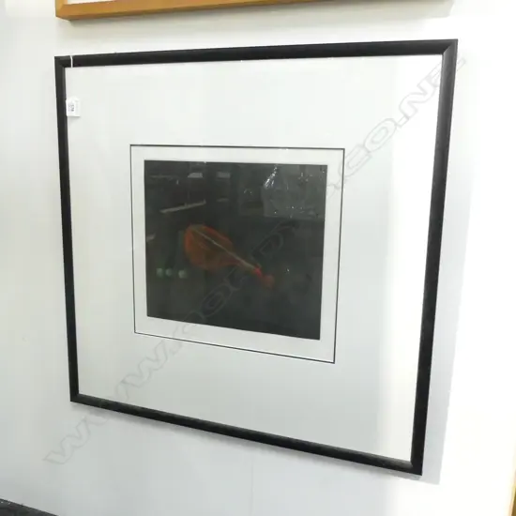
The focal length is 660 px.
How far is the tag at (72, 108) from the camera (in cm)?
127.2
